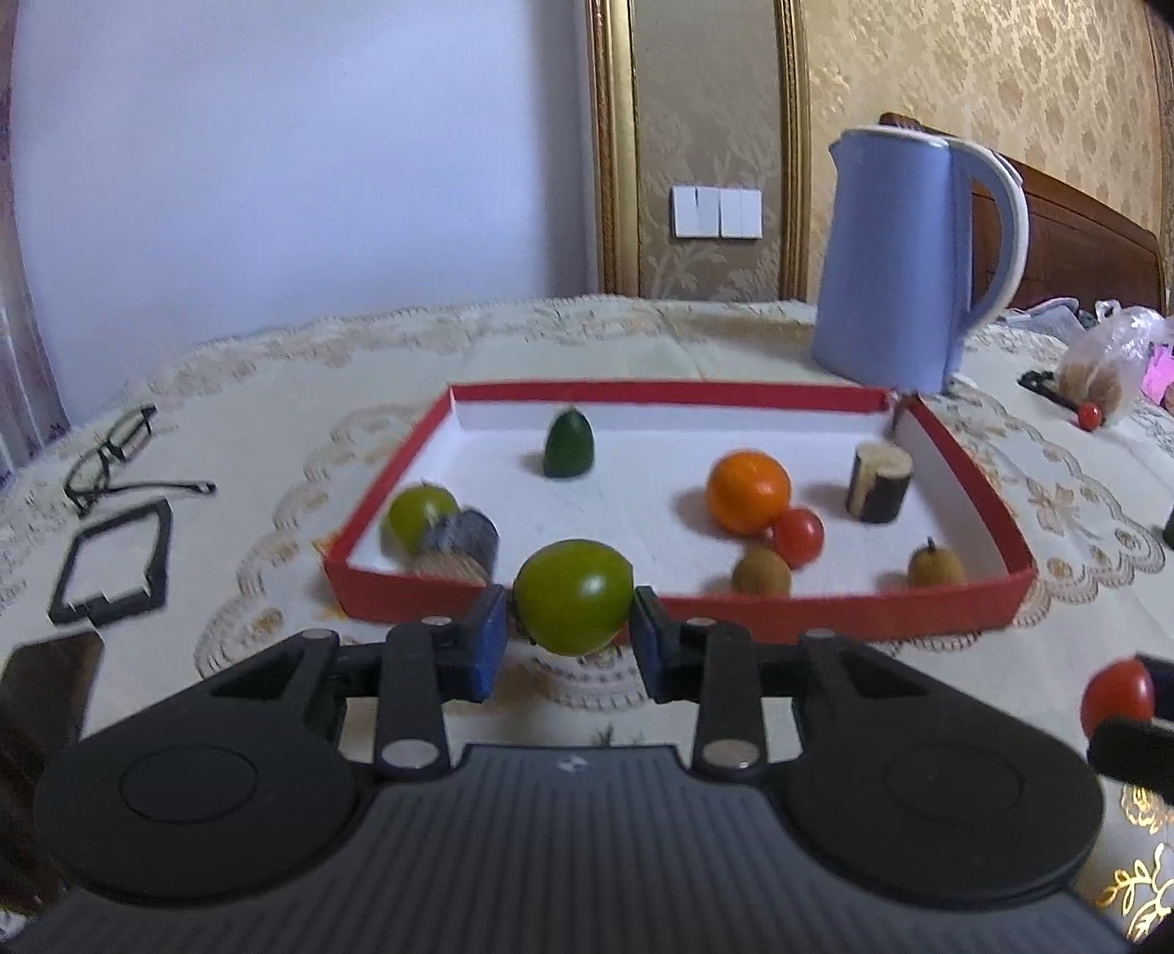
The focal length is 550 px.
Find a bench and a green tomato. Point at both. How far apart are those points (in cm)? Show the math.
Bench: at (293, 410), depth ~ 43.2 cm
Green tomato: at (573, 607), depth ~ 14.0 cm
Difference in the image plane ~ 25.7 cm
Depth difference = 43.2 - 14.0 = 29.2 cm
Distance = sqrt(difference in the image plane**2 + depth difference**2) = sqrt(25.7**2 + 29.2**2) = 38.9 cm
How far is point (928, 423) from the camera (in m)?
0.297
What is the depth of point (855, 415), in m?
0.339
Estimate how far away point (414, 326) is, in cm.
62.0
